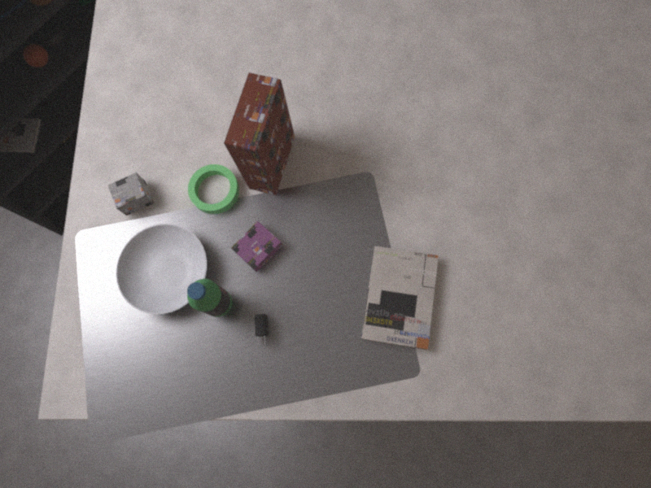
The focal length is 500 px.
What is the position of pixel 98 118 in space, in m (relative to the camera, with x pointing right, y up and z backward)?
(-0.519, 0.288, -1.137)

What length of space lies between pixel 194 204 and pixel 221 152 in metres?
0.14

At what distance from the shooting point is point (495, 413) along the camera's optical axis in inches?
36.57

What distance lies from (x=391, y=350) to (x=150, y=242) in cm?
54.2

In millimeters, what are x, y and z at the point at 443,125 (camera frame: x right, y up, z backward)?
(259, 259, -1085)

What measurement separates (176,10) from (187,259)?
62.2cm

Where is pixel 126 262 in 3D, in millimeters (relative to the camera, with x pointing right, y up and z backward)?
(-408, -38, -1018)

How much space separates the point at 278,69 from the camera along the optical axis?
3.754 ft

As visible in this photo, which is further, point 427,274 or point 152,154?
point 152,154

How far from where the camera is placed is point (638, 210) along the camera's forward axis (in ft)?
3.33

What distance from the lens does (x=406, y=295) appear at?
97.4 cm

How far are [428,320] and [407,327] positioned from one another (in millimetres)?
43

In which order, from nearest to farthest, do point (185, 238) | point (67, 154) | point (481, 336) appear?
point (481, 336)
point (185, 238)
point (67, 154)

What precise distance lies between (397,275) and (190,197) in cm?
46.2

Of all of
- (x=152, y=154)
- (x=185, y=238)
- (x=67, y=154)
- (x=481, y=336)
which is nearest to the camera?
(x=481, y=336)

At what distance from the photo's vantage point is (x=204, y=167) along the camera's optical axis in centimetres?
106.4

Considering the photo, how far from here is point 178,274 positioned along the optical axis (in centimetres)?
102.7

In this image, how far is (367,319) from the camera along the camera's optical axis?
967 millimetres

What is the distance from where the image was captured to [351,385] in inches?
37.64

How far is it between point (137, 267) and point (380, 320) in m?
0.51

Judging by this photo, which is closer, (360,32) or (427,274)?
(427,274)

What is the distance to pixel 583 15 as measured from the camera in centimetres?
113.7
